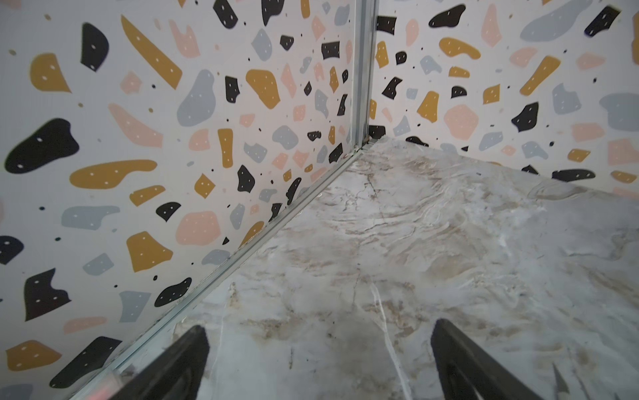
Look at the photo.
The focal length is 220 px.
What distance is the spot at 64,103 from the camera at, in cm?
18.1 cm.
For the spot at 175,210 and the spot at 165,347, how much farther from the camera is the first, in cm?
4.4 cm.
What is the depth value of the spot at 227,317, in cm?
24.9 cm.
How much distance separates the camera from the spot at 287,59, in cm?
33.3 cm.
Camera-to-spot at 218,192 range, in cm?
31.4 cm.
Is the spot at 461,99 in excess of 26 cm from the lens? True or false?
True.
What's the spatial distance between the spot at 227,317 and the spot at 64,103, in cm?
22.9 cm.
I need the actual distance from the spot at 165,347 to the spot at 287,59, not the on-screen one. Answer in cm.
37.2 cm.
